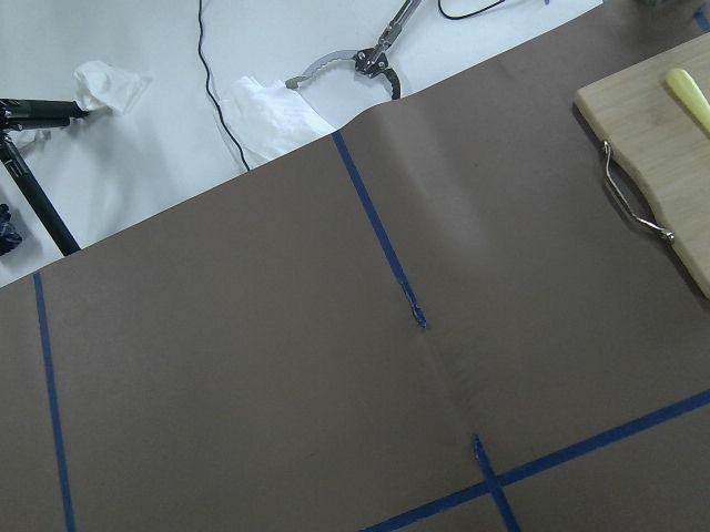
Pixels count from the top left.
From the lens, point 29,261 is about 76.0cm away.
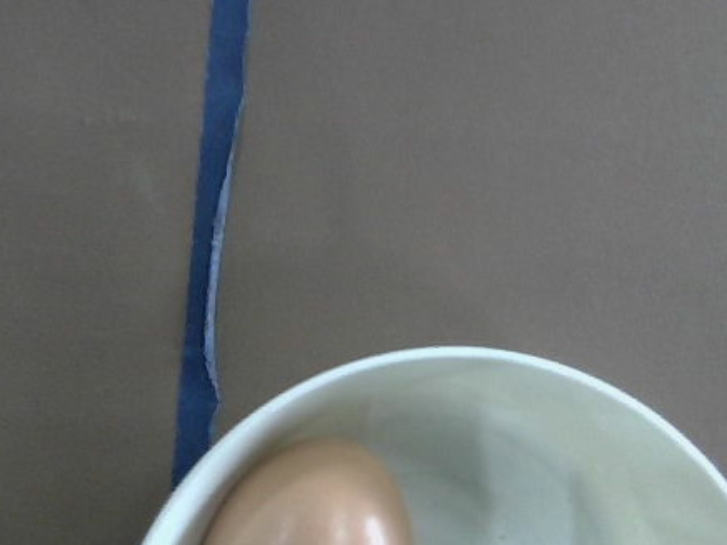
From the lens, point 539,382 is about 16.1cm away.
